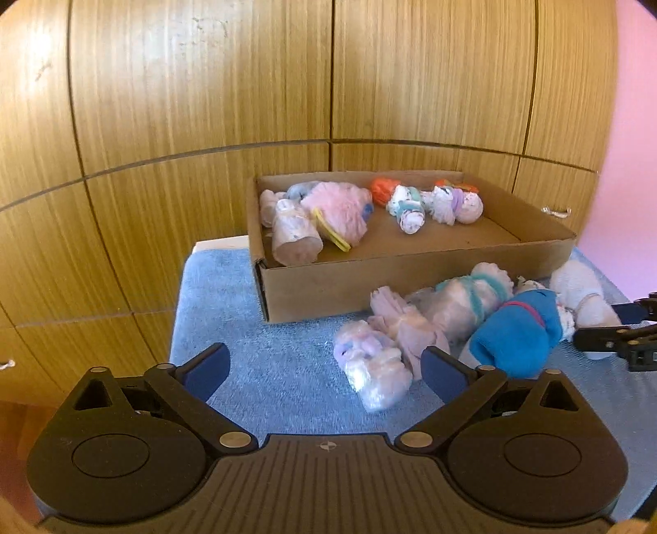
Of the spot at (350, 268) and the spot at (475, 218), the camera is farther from the spot at (475, 218).
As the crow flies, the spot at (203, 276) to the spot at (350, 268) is fifteen centimetres.
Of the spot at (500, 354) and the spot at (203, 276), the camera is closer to the spot at (500, 354).
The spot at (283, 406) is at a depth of seventeen centimetres.
